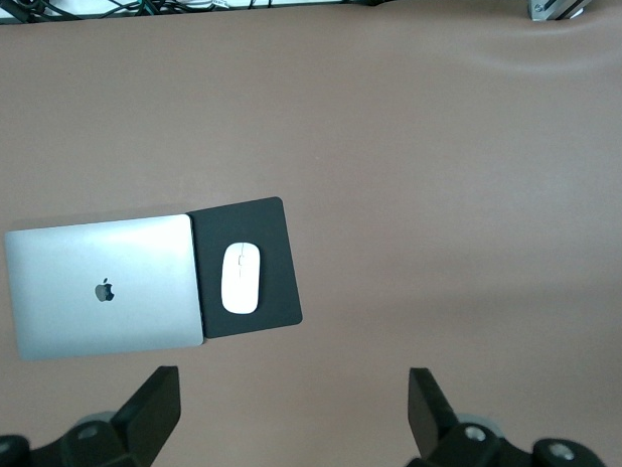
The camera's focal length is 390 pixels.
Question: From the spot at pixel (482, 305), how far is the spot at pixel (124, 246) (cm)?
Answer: Approximately 58.5 cm.

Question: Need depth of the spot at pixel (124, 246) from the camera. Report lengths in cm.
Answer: The camera is 62.7 cm from the spot at pixel (124, 246).

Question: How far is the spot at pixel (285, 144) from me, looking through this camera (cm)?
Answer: 63.1 cm.

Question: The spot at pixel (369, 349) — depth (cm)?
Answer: The camera is 62.9 cm from the spot at pixel (369, 349).

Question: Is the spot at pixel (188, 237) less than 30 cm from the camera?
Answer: nope

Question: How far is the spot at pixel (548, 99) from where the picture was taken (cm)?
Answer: 62.1 cm from the camera.

